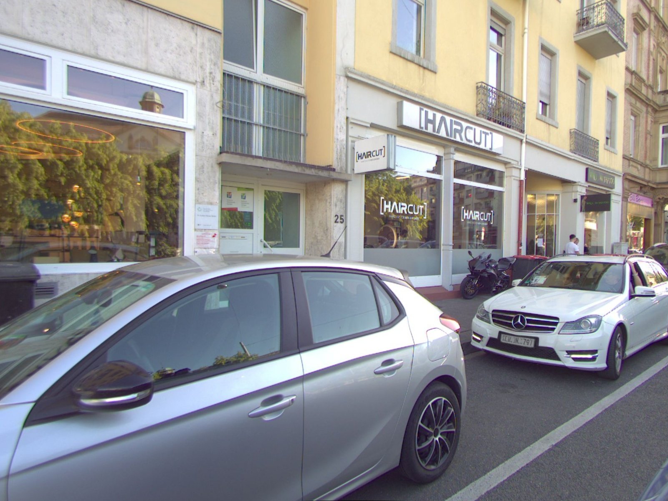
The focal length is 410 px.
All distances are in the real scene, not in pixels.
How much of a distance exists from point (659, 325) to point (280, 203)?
281 inches

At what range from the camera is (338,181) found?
7742 mm

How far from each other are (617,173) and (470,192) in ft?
24.1

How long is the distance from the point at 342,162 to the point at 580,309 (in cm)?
468

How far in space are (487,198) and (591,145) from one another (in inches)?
249

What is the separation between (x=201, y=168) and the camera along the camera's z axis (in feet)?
20.2

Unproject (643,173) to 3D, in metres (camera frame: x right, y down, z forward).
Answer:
(14.89, -3.57, 19.17)

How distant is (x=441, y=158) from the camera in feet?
33.3

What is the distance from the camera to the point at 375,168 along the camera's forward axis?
24.9 feet

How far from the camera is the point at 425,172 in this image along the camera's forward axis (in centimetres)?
961

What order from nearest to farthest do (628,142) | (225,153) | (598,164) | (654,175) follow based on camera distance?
(225,153)
(598,164)
(628,142)
(654,175)

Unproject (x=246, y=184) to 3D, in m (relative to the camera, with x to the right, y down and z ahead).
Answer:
(-1.57, -1.15, 7.59)

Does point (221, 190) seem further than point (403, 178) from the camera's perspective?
No

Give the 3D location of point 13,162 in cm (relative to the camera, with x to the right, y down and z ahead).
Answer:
(-968, -257, 1305)

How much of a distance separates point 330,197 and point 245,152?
6.35 ft

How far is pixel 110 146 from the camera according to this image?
10615mm

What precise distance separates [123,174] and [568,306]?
9.59 meters

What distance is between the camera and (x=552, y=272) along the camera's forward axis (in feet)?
21.8

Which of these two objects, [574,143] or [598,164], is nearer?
[574,143]

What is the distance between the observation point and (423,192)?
405 inches

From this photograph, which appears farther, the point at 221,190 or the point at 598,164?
the point at 598,164

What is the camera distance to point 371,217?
1536 centimetres

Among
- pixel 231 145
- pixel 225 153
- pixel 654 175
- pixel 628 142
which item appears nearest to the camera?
pixel 225 153
